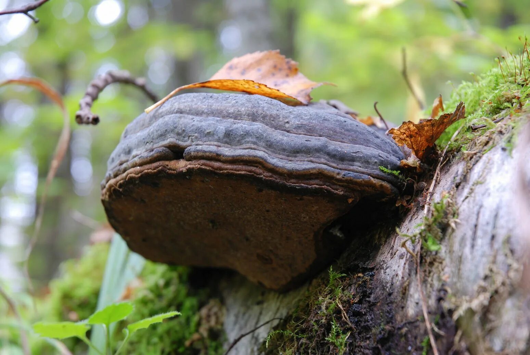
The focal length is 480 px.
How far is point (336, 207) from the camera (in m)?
0.229
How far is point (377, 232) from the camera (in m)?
0.252
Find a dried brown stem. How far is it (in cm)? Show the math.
Location: (418, 254)
Edges: (433, 353), (460, 127)
Span in the image = sqrt((460 - 433)**2 + (353 - 127)**2) = 228 px
Physical span ~ 9.4 cm
Distance = focal length * physical span / span in the image = 480 * 9.4 / 228 = 19.8 cm
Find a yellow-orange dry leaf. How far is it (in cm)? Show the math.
Location: (258, 79)
Edges: (145, 111), (322, 84)
Span in the image = sqrt((322 - 145)**2 + (111 - 84)**2) = 179 px
Physical span ~ 10.4 cm
Distance = focal length * physical span / span in the image = 480 * 10.4 / 179 = 27.9 cm
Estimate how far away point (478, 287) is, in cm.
18.7
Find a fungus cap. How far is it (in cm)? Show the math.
Location: (244, 185)
Edges: (102, 189), (396, 178)
Span in the image = sqrt((396 - 102)**2 + (189 - 178)**2) = 294 px
Physical span ~ 14.3 cm
Distance = focal length * physical span / span in the image = 480 * 14.3 / 294 = 23.3 cm
